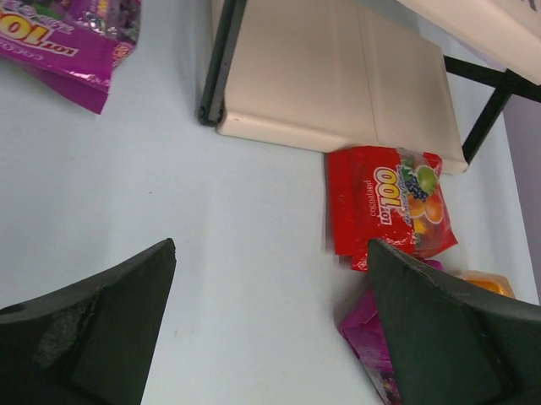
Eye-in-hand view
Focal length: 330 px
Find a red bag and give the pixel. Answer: (385,207)
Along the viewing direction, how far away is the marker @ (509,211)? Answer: not in view
